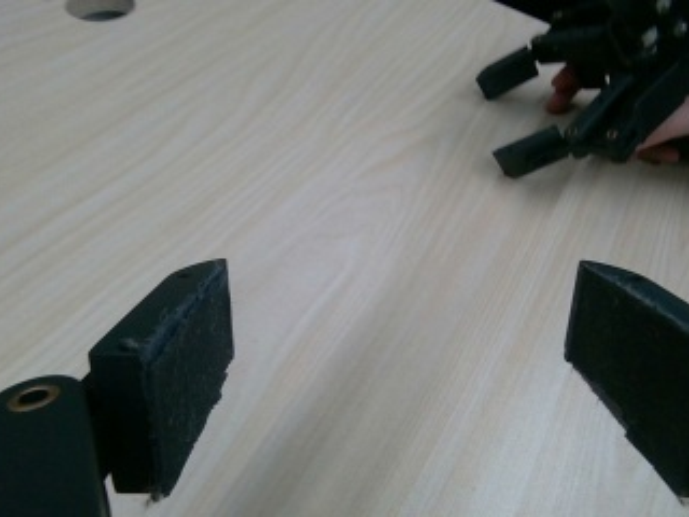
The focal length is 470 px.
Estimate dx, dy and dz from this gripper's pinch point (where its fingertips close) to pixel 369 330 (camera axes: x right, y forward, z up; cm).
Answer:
(-0.1, 11.7, -2.8)

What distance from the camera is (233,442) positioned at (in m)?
0.194

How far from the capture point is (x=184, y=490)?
18.3 centimetres

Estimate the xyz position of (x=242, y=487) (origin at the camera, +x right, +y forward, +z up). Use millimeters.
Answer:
(-40, 185, -90)

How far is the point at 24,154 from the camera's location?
10.71 inches

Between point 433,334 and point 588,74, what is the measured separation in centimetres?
22.5

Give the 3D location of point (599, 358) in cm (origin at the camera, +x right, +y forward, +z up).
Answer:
(4.9, 8.8, -1.9)

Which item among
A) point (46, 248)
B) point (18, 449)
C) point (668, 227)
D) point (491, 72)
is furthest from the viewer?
point (491, 72)

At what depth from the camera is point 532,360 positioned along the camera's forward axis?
229 mm

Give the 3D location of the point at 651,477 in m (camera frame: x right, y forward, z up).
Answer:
(0.137, 0.203, -0.098)

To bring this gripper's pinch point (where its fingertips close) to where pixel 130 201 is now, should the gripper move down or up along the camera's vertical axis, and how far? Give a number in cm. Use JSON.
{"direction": "up", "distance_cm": 3.9}

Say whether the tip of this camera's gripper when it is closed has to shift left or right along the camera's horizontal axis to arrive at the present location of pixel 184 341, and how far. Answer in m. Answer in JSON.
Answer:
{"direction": "left", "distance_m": 0.039}

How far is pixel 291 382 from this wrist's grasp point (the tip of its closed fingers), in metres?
0.115

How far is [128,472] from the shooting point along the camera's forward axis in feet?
0.229

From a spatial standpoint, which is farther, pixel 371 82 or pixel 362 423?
pixel 371 82

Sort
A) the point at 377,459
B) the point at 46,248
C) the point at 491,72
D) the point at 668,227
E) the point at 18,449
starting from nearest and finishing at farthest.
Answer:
1. the point at 18,449
2. the point at 377,459
3. the point at 46,248
4. the point at 668,227
5. the point at 491,72

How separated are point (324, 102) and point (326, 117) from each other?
16 mm

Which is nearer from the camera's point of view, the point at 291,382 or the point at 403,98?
the point at 291,382

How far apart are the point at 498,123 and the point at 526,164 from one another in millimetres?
63

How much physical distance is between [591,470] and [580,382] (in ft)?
0.135

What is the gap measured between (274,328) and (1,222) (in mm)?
153

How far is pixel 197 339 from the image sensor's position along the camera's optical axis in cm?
8.2

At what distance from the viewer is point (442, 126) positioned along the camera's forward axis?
0.330 m

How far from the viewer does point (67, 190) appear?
0.260m

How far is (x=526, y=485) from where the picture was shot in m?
0.196

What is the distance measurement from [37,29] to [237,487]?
346 mm

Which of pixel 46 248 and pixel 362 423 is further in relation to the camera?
pixel 46 248
